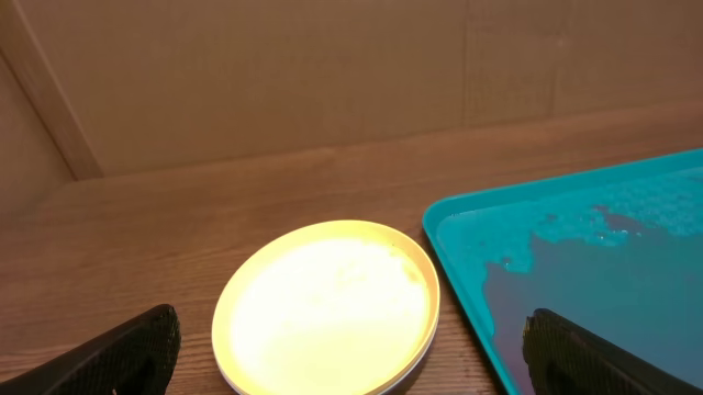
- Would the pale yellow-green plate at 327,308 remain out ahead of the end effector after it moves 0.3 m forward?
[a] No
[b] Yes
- a
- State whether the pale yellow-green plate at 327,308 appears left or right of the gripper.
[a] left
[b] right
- a
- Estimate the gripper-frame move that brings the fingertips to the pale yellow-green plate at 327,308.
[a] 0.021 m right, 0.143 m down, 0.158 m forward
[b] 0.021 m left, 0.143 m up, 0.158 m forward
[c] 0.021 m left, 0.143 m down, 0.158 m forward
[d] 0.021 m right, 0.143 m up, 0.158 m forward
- c
